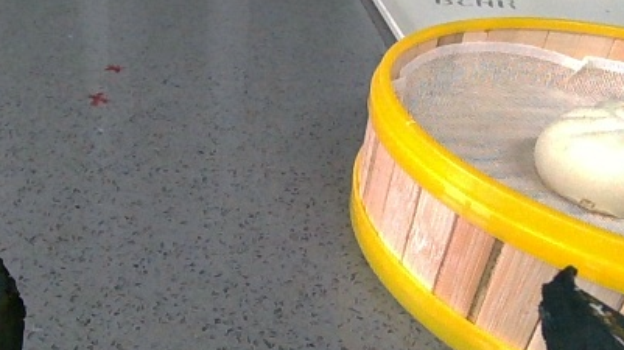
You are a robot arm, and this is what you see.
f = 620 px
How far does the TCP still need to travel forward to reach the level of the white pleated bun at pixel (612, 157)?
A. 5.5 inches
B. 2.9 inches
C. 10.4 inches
A.
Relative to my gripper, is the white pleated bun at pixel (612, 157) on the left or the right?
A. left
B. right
B.
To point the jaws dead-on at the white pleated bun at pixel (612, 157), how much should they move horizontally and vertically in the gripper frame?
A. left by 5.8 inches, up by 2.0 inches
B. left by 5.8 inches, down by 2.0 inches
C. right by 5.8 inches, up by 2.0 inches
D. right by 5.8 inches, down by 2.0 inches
D.
